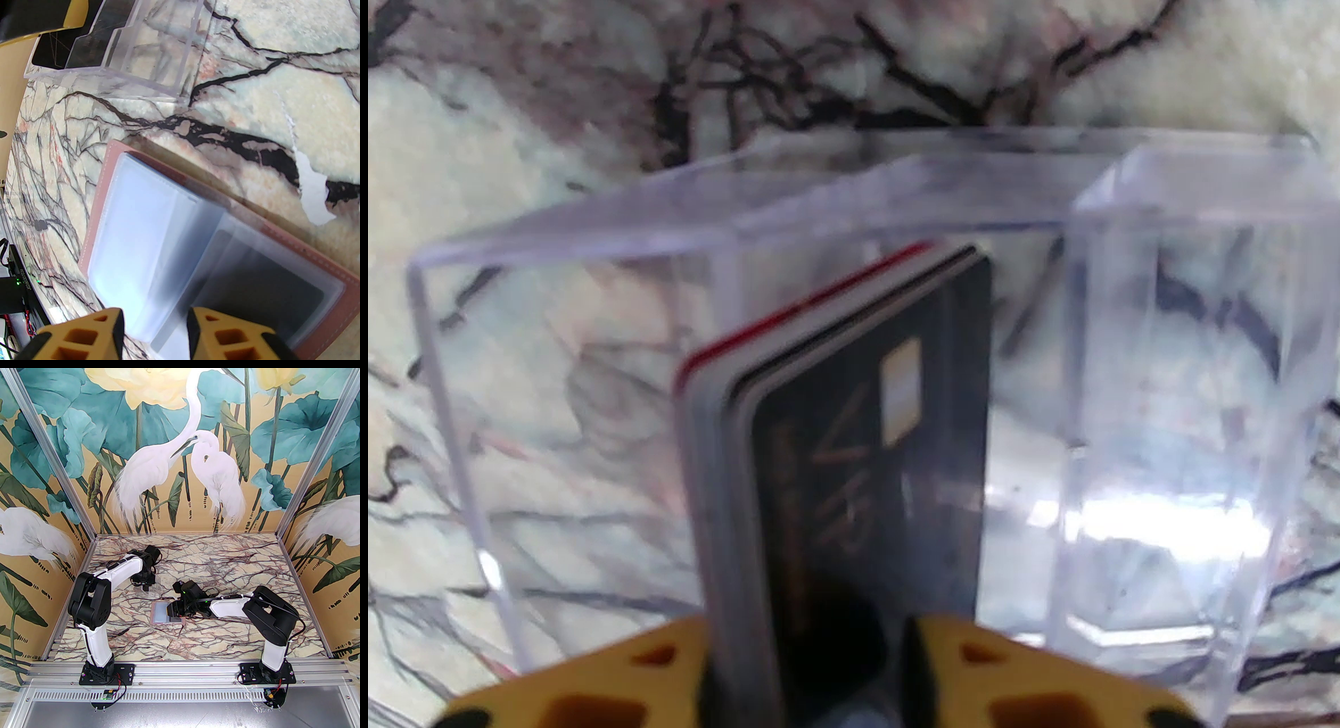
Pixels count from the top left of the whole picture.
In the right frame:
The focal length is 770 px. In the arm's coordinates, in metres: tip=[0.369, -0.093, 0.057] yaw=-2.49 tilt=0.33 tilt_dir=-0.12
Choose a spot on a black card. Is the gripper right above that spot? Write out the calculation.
Black card: pixel (864, 448)
Going straight down, the gripper lands at: (780, 616)
Gap right in the image ~ 0.010 m
Gap up in the image ~ 0.030 m
Image right, in the arm's axes = (cos(yaw), sin(yaw)) = (cos(-2.49), sin(-2.49)) = (-0.795, -0.606)
Image up, in the arm's axes = (-sin(yaw), cos(yaw)) = (0.606, -0.795)
Move = gap right * image right + gap up * image up = 0.010 * (-0.795, -0.606) + 0.030 * (0.606, -0.795) = (0.010, -0.030) m
New position = tip + move = (0.369, -0.093) + (0.010, -0.030) = (0.379, -0.123) m
Distance to move = sqrt(0.010**2 + (-0.030)**2) = 0.032 m
Lined up (within 0.02 m)? 0.032 >= 0.02, so no
